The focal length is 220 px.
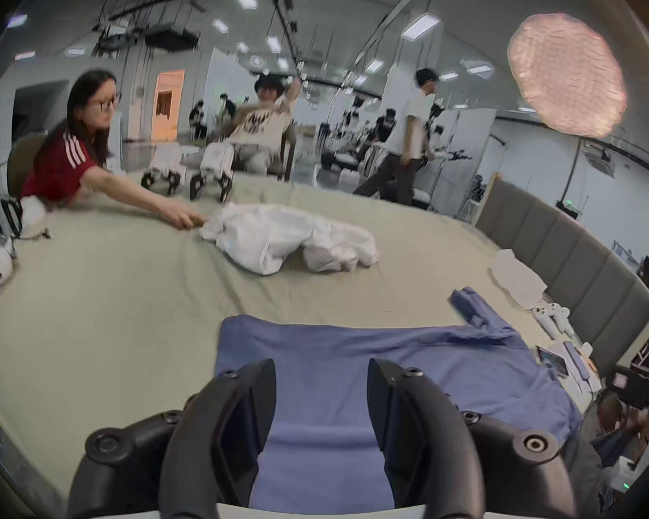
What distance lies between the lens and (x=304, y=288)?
39.4cm

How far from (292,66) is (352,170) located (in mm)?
4554

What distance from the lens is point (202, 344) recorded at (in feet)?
0.821

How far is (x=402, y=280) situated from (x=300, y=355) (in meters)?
0.315

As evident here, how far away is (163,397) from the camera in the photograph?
0.573ft

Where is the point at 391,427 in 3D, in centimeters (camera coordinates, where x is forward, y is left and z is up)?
(7.1, -2.7, -6.8)

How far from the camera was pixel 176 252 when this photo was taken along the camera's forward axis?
386 mm

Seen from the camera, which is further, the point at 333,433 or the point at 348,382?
the point at 348,382

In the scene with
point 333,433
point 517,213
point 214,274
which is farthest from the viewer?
point 517,213

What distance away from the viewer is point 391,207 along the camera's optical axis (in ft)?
3.306

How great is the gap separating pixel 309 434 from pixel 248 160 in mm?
1169

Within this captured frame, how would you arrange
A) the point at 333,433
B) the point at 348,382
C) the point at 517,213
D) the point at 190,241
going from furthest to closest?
the point at 517,213 > the point at 190,241 > the point at 348,382 > the point at 333,433

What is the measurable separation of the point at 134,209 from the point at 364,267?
2.186 ft

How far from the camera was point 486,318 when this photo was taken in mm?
405

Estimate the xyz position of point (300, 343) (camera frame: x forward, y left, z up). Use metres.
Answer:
(0.290, 0.032, -0.115)

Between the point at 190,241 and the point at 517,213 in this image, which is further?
the point at 517,213

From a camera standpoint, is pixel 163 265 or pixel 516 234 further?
pixel 516 234

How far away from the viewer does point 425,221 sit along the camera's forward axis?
3.155 feet

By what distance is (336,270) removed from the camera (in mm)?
466

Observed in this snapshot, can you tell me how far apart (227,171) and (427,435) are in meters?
0.822

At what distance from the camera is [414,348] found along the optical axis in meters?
0.323

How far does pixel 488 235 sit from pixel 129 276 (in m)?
1.512

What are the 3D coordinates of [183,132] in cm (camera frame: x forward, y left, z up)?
(505.6, 413.2, 375.2)
